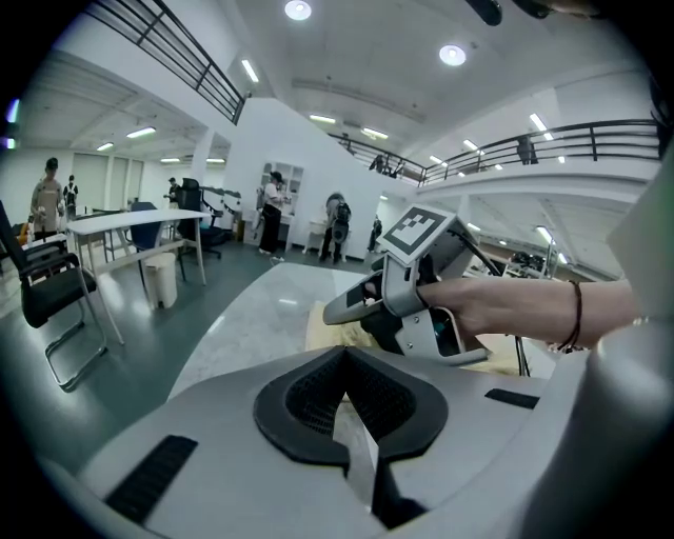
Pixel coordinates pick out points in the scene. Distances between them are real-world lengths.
Q: Can you estimate how far pixel (466, 218) is from pixel (226, 370)? Roughly is fine.
A: approx 4.4 metres
Q: how far past pixel (238, 358) is pixel (300, 226), depth-wise
Roughly is fine.
A: Roughly 3.5 metres farther from the camera.
Q: If I'm looking through this camera, how far away is pixel (318, 140)? Roughly is fine.
A: 3.1 metres or so.
